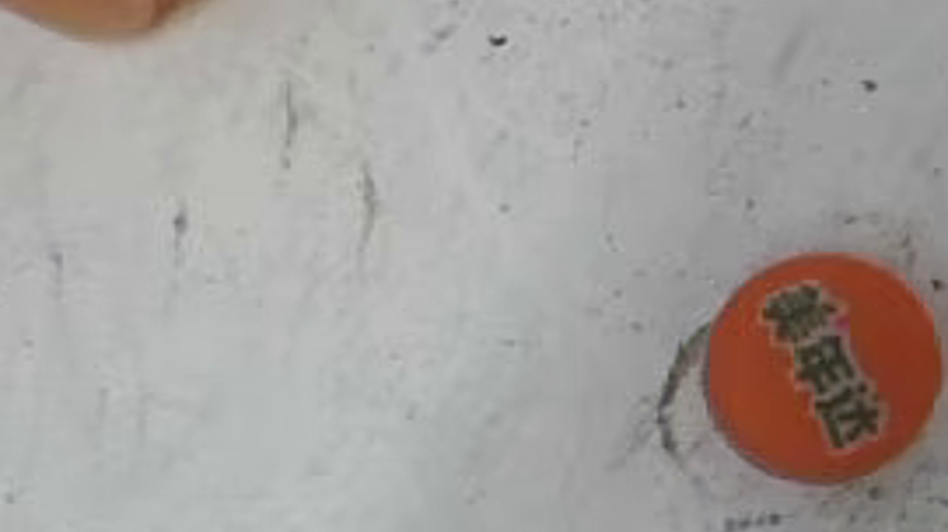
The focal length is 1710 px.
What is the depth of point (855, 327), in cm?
21.6
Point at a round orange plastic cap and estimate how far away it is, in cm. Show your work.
Pixel: (827, 365)
Endpoints: (708, 367), (942, 367)
Apparent span = 942 − 708 = 234 px
True span ≈ 2.9 cm
Distance from the camera = focal length × true span ÷ apparent span = 1710 × 2.9 ÷ 234 = 21.2 cm
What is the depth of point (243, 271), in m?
0.248
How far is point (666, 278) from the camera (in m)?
0.234
